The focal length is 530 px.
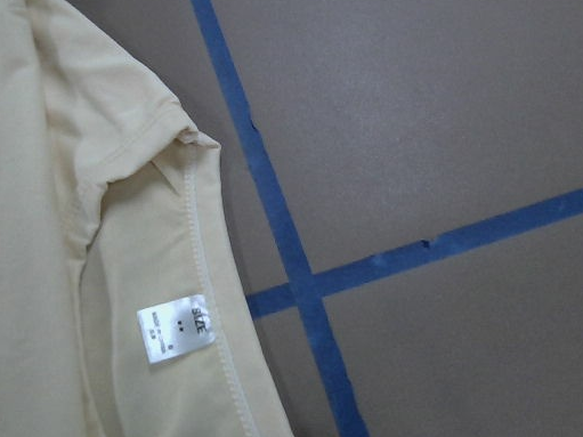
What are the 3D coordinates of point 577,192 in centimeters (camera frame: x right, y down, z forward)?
(11.6, -1.1, 21.8)

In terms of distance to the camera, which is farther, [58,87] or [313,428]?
[58,87]

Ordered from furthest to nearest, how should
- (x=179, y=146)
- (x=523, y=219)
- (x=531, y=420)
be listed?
(x=179, y=146) > (x=523, y=219) > (x=531, y=420)

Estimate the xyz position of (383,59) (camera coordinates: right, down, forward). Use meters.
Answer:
(0.044, -0.075, 0.251)

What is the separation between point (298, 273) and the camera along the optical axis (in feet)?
0.693

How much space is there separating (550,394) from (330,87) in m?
0.154

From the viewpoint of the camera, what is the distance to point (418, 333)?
0.652 ft

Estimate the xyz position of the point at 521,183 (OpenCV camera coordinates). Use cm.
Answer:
(9.5, -1.5, 22.1)

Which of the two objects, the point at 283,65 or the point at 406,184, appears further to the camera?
the point at 283,65

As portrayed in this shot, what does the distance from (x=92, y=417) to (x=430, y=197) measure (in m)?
0.157

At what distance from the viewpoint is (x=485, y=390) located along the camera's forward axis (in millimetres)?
189

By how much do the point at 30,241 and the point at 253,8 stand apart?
6.19 inches

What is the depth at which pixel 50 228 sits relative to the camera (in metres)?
0.225

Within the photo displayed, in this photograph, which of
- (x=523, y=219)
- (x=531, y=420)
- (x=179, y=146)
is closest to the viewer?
(x=531, y=420)

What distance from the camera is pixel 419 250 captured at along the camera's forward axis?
212 mm

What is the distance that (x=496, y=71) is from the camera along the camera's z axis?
0.244 meters

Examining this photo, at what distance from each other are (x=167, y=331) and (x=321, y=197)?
3.26 inches

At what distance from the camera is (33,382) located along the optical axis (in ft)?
0.648

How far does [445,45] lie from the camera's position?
25.2 cm

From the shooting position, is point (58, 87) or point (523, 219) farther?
point (58, 87)

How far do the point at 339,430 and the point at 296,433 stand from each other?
0.015m

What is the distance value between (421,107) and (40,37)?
19.4 cm

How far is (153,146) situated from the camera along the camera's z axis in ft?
0.765
